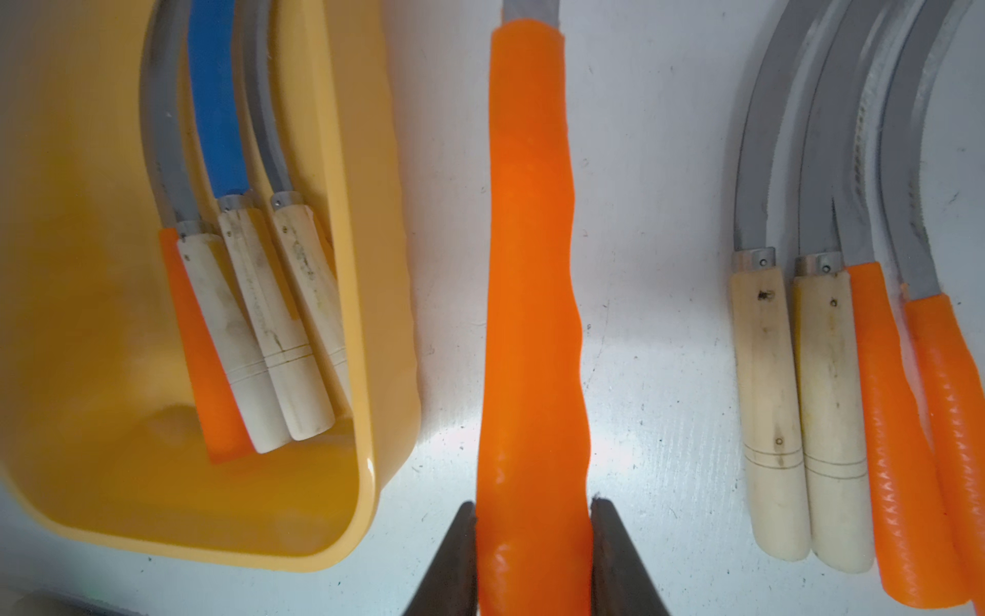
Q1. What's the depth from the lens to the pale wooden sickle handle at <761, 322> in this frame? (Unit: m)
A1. 0.143 m

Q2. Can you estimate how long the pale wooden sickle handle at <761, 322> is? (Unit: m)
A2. 0.119 m

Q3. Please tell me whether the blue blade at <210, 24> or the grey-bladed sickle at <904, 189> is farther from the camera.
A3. the blue blade

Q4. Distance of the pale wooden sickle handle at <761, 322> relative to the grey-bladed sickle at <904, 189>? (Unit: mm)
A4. 74 mm

